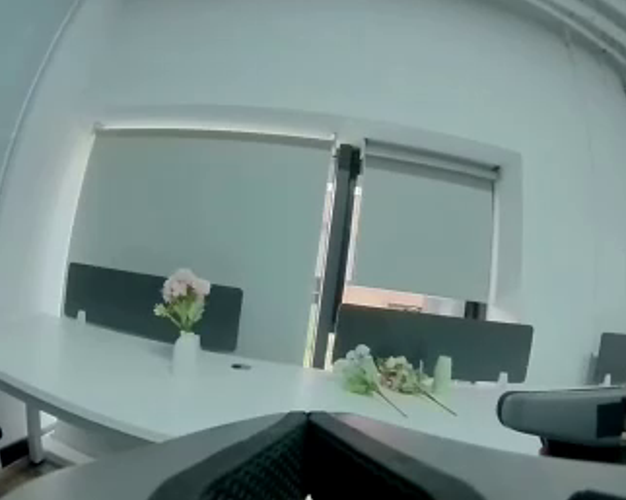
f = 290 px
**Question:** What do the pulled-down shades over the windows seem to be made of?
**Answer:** Fabric

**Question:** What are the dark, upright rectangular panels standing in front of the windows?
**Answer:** They look like desk divider screens.

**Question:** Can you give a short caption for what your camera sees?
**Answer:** Flowers and vases on a white table

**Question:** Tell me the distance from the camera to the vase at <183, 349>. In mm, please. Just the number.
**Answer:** 703

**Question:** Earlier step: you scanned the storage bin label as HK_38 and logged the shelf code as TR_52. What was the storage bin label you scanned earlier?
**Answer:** HK_38

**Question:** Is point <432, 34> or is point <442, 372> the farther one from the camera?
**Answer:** point <432, 34>

